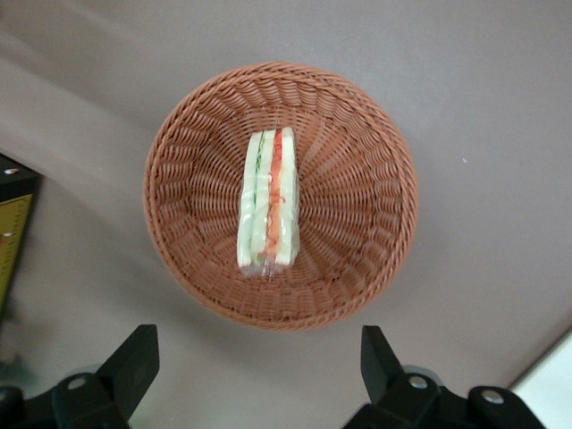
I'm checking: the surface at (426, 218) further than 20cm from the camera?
yep
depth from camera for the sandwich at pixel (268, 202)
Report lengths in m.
0.325m
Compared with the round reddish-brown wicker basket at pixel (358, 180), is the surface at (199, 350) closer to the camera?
nope
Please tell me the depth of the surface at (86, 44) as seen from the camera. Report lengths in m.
0.387m
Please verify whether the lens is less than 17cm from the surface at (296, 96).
nope
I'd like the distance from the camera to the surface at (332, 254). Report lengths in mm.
418mm
